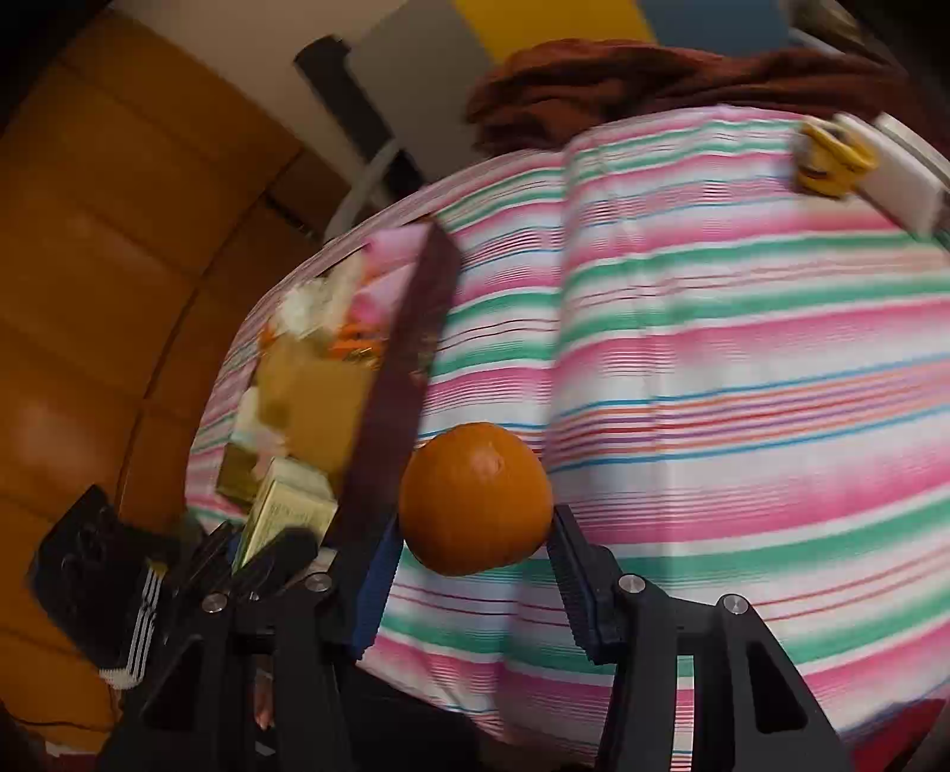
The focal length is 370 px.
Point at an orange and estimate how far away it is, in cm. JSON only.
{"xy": [476, 502], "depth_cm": 9.9}
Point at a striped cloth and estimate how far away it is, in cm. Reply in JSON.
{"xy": [720, 355], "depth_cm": 16.2}
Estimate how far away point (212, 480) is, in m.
0.496
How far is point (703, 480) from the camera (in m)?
0.147
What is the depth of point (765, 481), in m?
0.129
